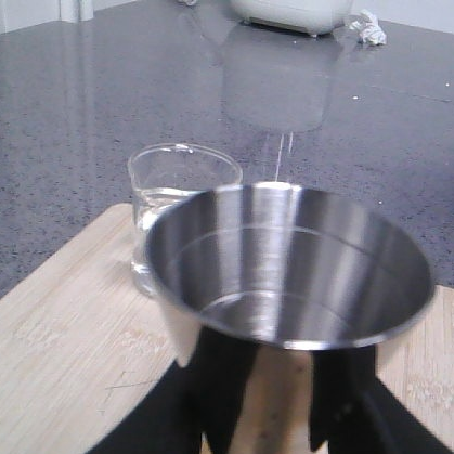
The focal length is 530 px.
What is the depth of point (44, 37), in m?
0.637
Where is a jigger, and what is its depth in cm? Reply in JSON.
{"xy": [283, 281], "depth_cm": 11.4}
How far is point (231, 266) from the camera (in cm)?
11.0
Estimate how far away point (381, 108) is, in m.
0.623
